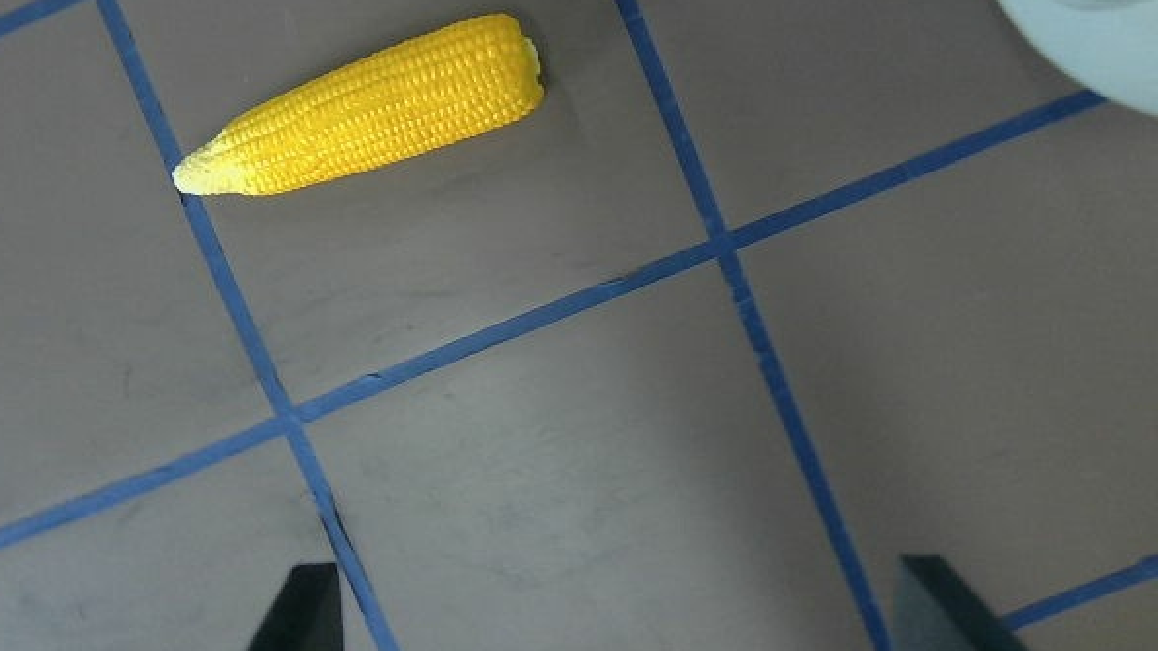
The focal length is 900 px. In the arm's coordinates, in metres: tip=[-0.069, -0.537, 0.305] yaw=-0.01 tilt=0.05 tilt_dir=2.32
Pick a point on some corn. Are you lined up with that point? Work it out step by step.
Corn: pixel (369, 112)
Spot straight below the gripper: (585, 329)
Offset right in the image ≈ -0.097 m
Offset up in the image ≈ 0.107 m
Image right, in the arm's axes = (cos(yaw), sin(yaw)) = (cos(-0.01), sin(-0.01)) = (1.000, -0.010)
Image up, in the arm's axes = (-sin(yaw), cos(yaw)) = (0.010, 1.000)
Move = offset right × image right + offset up × image up = -0.097 × (1.000, -0.010) + 0.107 × (0.010, 1.000) = (-0.096, 0.108) m
Target = tip + move = (-0.069, -0.537) + (-0.096, 0.108) = (-0.165, -0.429) m
Distance to move = √((-0.096)² + 0.108²) = 0.144 m
Lined up (within 0.02 m)? 0.144 ≥ 0.02, so no
